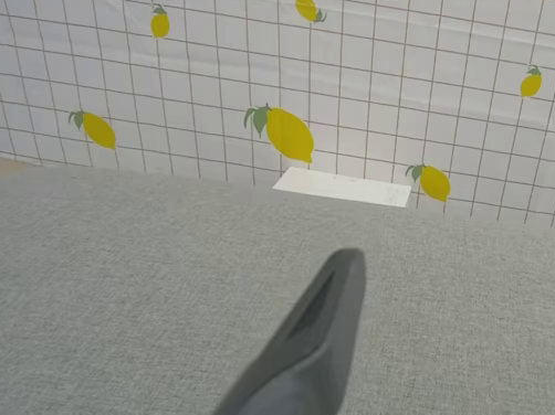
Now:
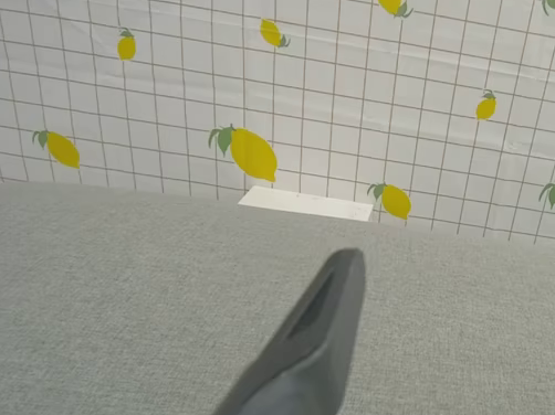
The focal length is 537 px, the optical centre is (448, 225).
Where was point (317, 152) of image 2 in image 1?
[355, 132]
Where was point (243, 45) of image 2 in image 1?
[279, 21]
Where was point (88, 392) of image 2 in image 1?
[125, 410]
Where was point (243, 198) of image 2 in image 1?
[280, 180]
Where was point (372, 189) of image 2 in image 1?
[410, 170]
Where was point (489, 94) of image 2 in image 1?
[534, 70]
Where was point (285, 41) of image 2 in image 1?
[322, 16]
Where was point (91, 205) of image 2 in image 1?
[125, 193]
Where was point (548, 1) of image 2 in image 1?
out of view
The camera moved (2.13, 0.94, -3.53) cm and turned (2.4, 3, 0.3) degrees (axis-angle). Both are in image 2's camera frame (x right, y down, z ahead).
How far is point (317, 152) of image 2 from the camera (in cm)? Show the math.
Same point in image 1: (355, 132)
Lens distortion: small
With the camera's turn undone = (355, 132) rotated by (-2.4, -3, -0.3) degrees = (326, 155)
Shift in x = 326 - 317 = 9 px, too small to triangulate
Depth by eye ~ 92.5 cm
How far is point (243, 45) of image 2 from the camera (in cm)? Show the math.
Same point in image 1: (279, 21)
Lens distortion: small
With the camera's turn undone = (279, 21) rotated by (-2.4, -3, -0.3) degrees = (249, 44)
Shift in x = 249 - 243 = 6 px, too small to triangulate
Depth by eye ~ 84.2 cm
